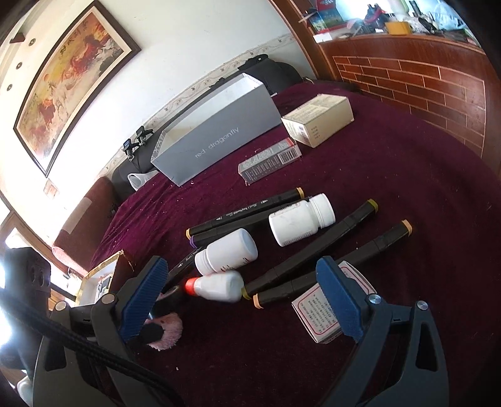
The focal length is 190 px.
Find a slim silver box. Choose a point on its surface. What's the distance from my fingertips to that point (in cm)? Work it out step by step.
Where the fingertips would meet: pixel (242, 259), depth ~ 12.9 cm
Slim silver box: pixel (269, 161), depth ~ 26.3 cm
Forward = object depth - fingertip depth = 26.3 - 12.9 = 13.4 cm
Right of the fingertips ~ 3.9 cm
Down from the fingertips ~ -9.9 cm
Total distance = sqrt(forward**2 + right**2 + down**2) = sqrt(13.4**2 + 3.9**2 + (-9.9)**2) = 17.1 cm
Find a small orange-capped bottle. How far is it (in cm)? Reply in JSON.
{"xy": [216, 286], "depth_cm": 16.3}
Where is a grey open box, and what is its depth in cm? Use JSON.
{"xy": [219, 137], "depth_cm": 36.7}
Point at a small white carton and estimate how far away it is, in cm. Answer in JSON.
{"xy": [322, 313], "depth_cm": 9.4}
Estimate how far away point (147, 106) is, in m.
1.355
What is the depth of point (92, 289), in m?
0.359
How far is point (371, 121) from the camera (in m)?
0.222
